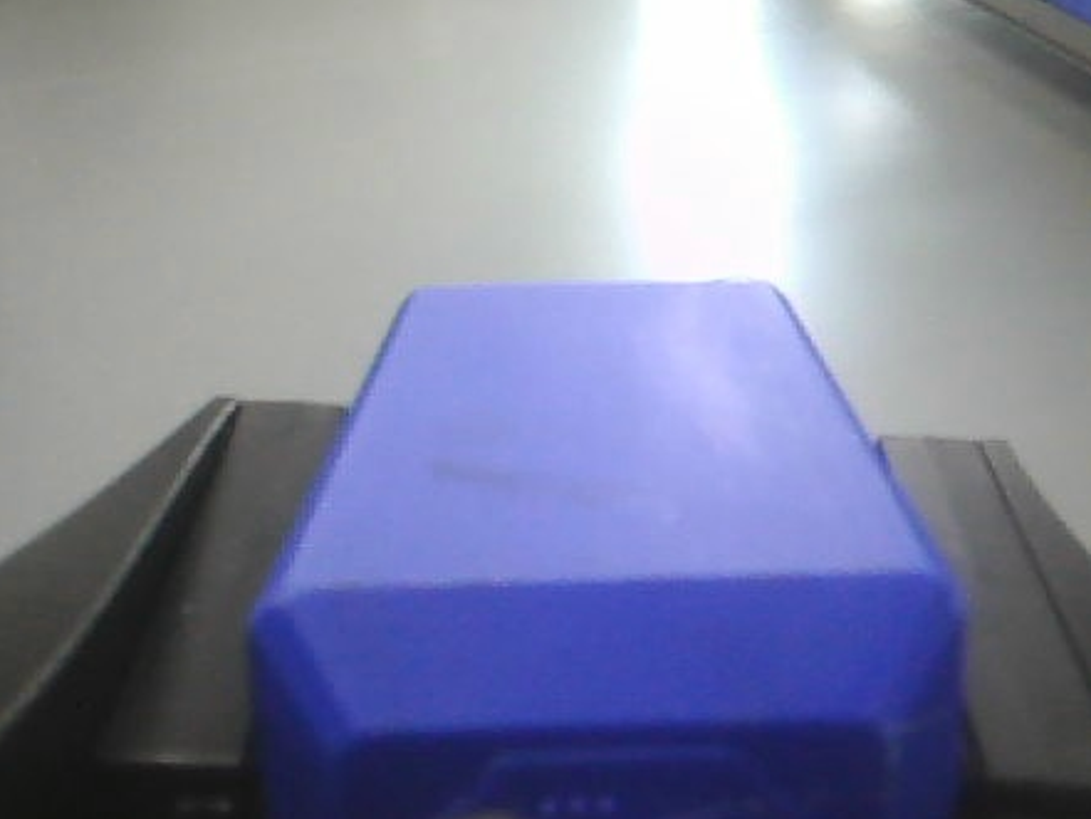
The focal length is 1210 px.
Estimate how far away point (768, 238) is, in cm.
218.0
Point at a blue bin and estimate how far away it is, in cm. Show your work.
Pixel: (607, 587)
Edges: (268, 587), (956, 587)
Apparent size = 956 − 268 = 688 px
Physical size ≈ 4.2 cm
Distance = focal length × physical size ÷ apparent size = 1210 × 4.2 ÷ 688 = 7.4 cm
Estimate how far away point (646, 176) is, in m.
2.430
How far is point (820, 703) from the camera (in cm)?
6.9
